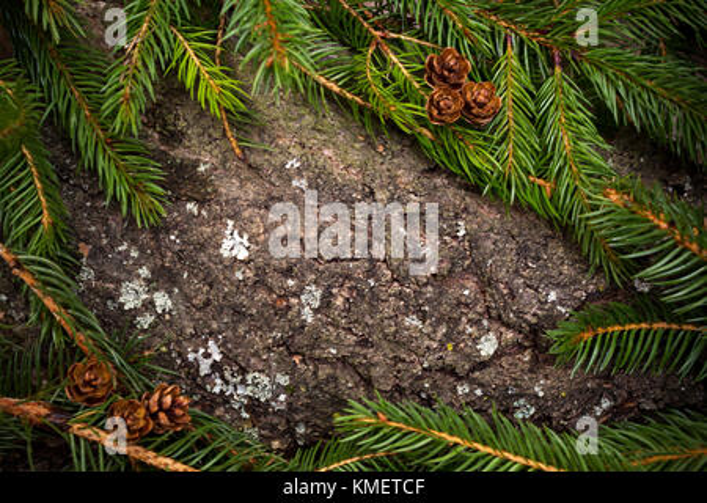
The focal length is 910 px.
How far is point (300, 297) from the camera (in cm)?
41.5
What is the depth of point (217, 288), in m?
0.415
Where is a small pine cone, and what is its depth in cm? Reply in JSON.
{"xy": [167, 407], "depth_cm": 37.0}
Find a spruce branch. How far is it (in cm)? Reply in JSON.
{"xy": [461, 439], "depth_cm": 37.1}
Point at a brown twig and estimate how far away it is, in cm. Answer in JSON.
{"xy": [462, 444], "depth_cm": 37.0}
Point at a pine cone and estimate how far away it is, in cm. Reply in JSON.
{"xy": [90, 382], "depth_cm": 37.0}
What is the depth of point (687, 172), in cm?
43.9
